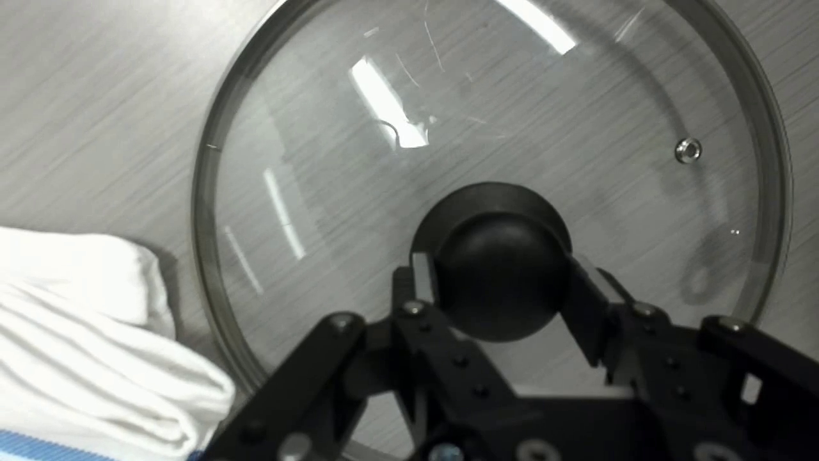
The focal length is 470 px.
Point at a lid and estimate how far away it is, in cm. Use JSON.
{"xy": [596, 101], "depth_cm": 21.0}
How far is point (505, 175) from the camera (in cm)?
21.6
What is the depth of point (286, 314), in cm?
22.7
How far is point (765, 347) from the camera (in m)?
0.109
